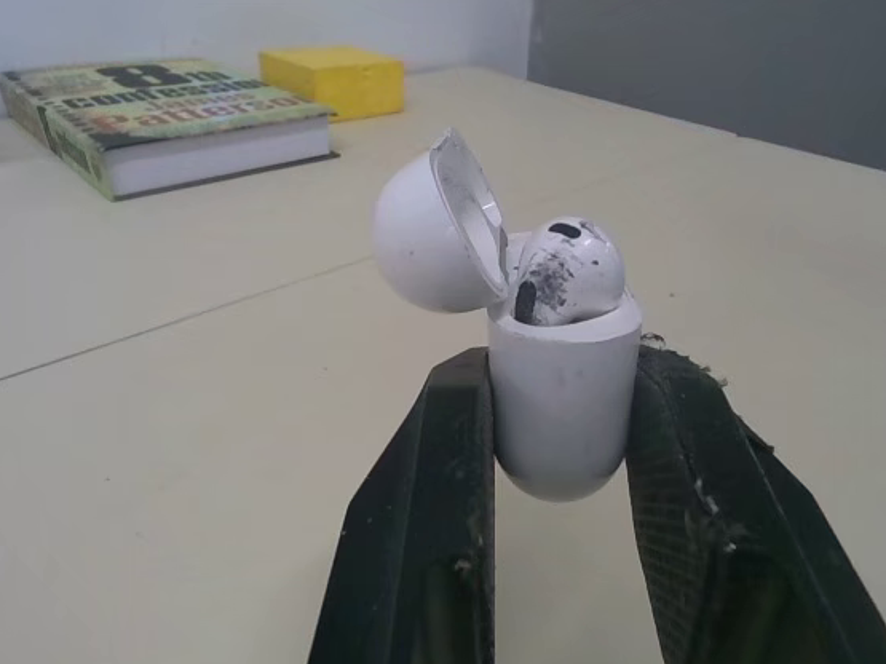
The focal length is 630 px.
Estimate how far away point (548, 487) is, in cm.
8.4
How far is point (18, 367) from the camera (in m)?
0.25
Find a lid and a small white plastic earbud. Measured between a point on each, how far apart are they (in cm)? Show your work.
Lid: at (436, 224), depth ~ 7.4 cm
Small white plastic earbud: at (572, 280), depth ~ 7.7 cm
Difference in the image plane ~ 1.7 cm
Depth difference = 7.7 - 7.4 = 0.3 cm
Total distance = sqrt(difference in the image plane**2 + depth difference**2) = sqrt(1.7**2 + 0.3**2) = 1.7 cm
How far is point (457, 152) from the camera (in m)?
0.08
